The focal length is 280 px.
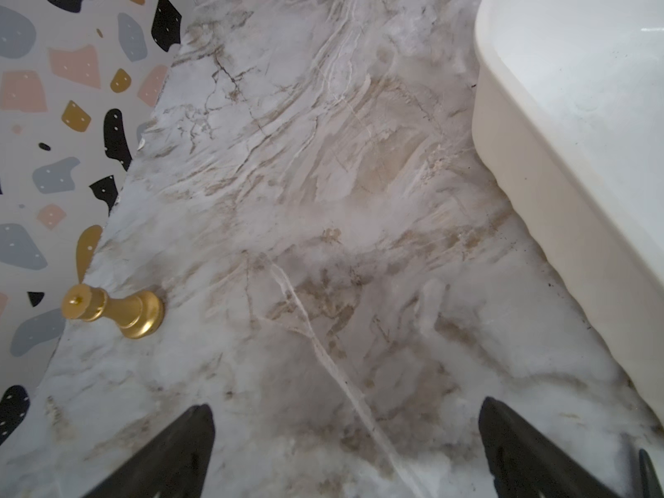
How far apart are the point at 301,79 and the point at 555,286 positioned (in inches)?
8.73

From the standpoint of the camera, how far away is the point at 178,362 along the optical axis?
17.5 cm

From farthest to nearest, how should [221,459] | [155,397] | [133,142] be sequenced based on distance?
[133,142] → [155,397] → [221,459]

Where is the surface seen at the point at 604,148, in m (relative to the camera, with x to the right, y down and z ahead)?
(0.154, -0.053, 0.149)

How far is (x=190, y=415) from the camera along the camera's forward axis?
3.38 inches

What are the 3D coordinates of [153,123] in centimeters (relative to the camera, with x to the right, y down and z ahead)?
(-15.9, -10.5, 26.2)

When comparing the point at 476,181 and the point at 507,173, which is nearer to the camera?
the point at 507,173

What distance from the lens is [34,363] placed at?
21.0 centimetres

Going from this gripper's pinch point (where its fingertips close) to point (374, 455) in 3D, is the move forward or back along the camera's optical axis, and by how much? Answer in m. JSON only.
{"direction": "forward", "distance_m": 0.039}

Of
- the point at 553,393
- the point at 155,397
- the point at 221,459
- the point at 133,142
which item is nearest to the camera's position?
the point at 553,393

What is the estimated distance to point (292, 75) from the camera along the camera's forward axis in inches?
9.19

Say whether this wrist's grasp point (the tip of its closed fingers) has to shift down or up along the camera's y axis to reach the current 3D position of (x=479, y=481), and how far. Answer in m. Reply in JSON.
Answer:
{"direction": "down", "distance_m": 0.045}

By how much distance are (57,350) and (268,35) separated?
0.284 metres

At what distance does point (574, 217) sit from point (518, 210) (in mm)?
49

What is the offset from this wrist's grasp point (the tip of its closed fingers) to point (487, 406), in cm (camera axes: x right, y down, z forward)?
(4.5, -0.4, -0.7)

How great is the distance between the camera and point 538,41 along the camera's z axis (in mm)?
154

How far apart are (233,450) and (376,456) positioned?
0.252 feet

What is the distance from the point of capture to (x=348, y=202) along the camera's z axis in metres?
0.182

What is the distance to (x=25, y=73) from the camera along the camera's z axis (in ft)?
0.728

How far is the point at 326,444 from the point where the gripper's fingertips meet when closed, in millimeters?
62

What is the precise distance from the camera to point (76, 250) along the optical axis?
25.3cm

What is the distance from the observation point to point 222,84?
252 millimetres

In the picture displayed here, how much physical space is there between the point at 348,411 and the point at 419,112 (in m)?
0.181

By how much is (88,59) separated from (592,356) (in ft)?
1.323

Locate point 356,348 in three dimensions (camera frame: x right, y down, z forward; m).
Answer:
(0.014, 0.051, 0.151)

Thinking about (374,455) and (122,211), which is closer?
(374,455)
